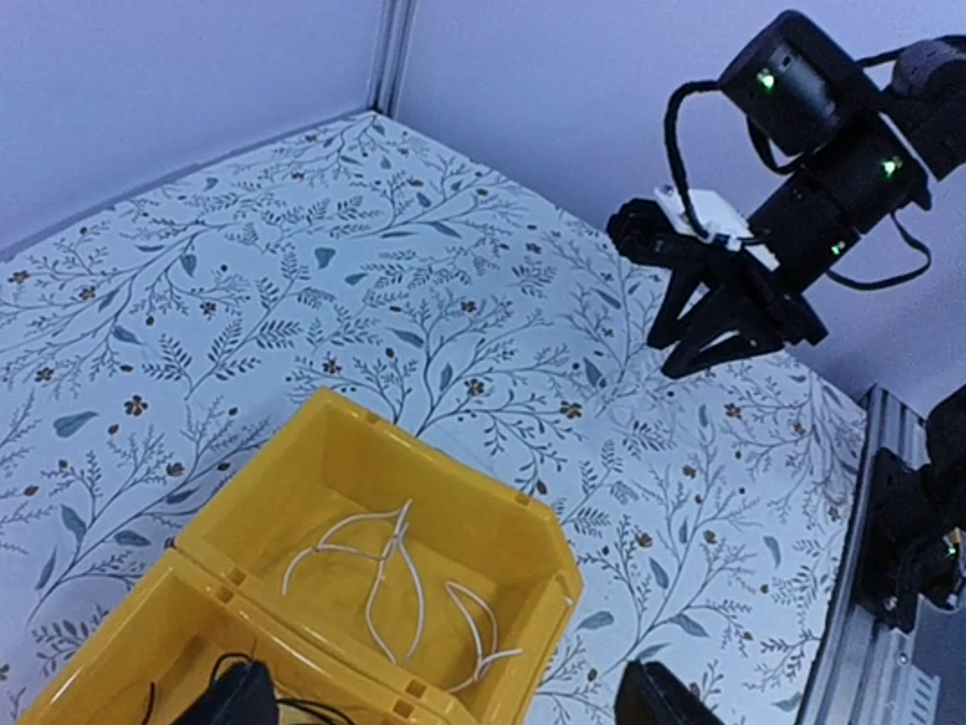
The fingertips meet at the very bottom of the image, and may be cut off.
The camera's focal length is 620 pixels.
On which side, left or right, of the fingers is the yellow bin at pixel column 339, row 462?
left

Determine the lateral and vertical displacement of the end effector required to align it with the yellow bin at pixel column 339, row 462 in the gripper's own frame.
0.06 metres left; 0.10 metres down

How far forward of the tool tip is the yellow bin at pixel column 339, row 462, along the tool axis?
0.23 metres

